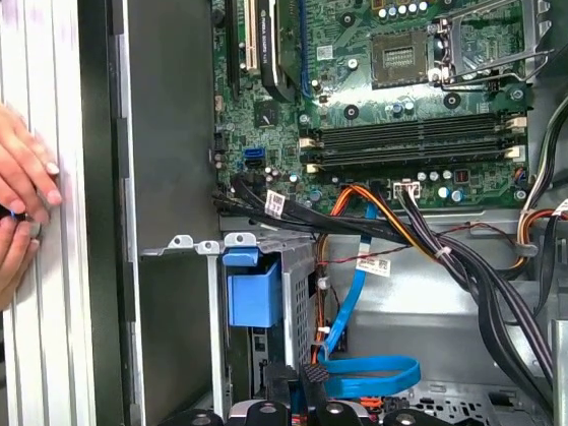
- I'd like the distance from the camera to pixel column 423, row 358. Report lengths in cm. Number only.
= 33
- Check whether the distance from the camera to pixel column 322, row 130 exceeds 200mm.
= Yes.
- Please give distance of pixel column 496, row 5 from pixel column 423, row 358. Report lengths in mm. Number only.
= 272
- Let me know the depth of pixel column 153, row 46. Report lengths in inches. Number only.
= 10
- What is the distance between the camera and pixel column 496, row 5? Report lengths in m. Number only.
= 0.29
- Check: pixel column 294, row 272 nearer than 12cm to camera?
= No.
